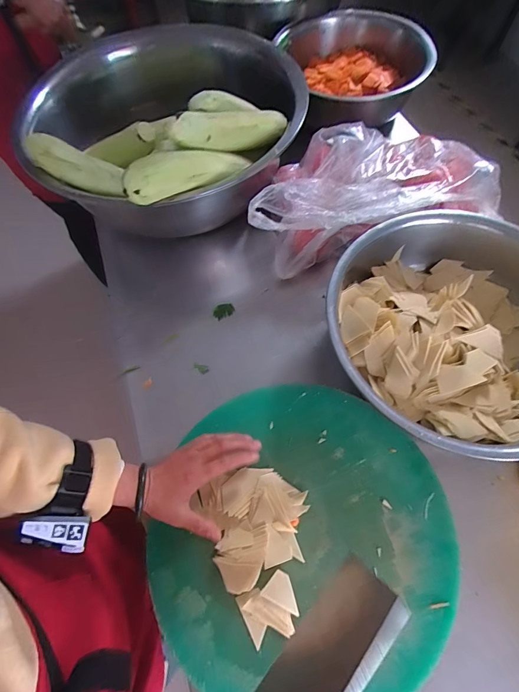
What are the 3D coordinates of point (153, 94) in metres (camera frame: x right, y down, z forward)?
(-0.218, -0.518, 0.708)

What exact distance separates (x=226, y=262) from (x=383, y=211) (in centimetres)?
31.3

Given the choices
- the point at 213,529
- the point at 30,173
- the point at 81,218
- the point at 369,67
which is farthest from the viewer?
the point at 81,218

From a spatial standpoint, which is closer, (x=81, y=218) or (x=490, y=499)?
(x=490, y=499)

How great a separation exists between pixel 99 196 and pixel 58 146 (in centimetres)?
11.9

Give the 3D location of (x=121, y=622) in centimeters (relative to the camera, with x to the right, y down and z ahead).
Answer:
(-19.7, 39.3, 49.0)

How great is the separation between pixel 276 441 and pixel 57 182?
56.3cm

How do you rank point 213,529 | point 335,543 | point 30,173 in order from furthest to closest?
1. point 30,173
2. point 335,543
3. point 213,529

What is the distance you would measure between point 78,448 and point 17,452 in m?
0.080

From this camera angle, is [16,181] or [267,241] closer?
[267,241]

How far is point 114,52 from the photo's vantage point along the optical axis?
807 mm

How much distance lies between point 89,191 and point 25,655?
59.3cm

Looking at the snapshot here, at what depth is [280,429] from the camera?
0.523 metres

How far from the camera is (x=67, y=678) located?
321 millimetres

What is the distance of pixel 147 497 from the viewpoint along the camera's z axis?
1.445ft

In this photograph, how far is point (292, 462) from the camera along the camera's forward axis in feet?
1.657

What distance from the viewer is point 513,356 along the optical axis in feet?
1.849

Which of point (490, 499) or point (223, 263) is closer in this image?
point (490, 499)

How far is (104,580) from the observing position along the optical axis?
0.488m

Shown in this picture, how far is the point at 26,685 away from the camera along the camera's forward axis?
22.8 centimetres

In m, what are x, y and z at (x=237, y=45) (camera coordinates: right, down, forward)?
(-0.048, -0.652, 0.746)

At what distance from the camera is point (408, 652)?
1.380ft

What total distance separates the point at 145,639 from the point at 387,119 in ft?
3.693
